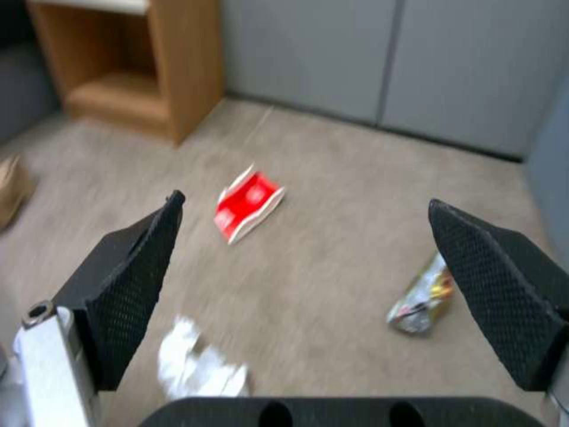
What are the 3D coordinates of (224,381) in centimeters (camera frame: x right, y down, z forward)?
(-8.4, 17.3, 39.8)

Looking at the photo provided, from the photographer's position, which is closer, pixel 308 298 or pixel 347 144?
pixel 308 298

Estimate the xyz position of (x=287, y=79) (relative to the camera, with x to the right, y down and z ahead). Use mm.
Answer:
(7, -337, 955)

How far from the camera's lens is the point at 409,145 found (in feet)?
2.849

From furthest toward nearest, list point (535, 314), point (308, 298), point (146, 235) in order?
point (308, 298), point (146, 235), point (535, 314)

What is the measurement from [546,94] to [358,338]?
718 mm

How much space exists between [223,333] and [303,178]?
0.381 metres

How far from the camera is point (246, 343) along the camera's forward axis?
454 millimetres

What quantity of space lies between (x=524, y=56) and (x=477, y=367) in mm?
625

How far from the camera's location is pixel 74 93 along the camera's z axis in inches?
34.69

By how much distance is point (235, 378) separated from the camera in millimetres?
401

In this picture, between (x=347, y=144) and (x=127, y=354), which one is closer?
(x=127, y=354)

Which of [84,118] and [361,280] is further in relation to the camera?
[84,118]

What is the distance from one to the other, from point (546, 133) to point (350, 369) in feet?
2.265

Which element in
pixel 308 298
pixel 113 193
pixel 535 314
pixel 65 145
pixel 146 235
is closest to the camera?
pixel 535 314

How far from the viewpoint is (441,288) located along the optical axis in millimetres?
497

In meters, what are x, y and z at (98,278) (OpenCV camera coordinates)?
(-0.051, 0.013, 0.079)

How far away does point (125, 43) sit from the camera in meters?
1.041

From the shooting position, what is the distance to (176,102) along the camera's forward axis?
2.626 feet

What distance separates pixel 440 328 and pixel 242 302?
1.099 feet

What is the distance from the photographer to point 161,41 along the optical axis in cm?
70.5

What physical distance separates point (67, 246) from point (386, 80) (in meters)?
0.864

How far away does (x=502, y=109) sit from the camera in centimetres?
77.5
